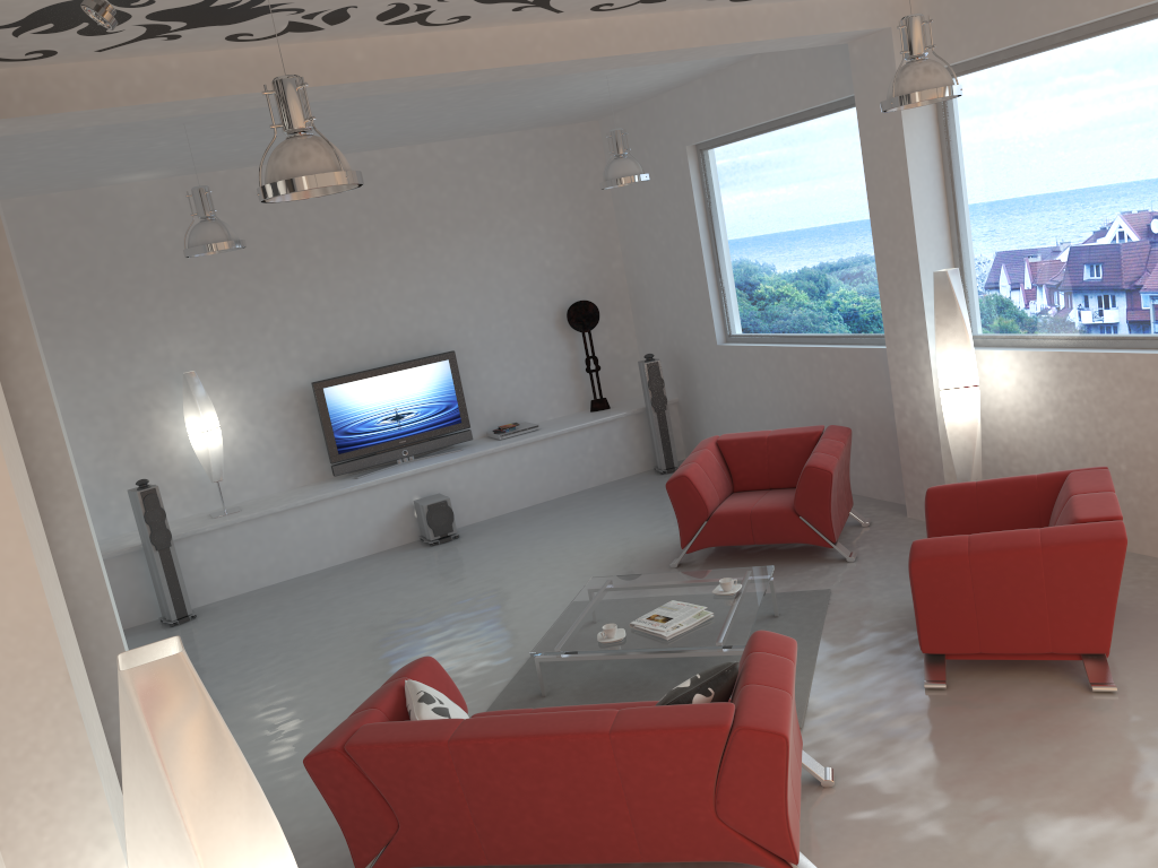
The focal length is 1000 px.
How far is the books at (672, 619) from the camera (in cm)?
539.2
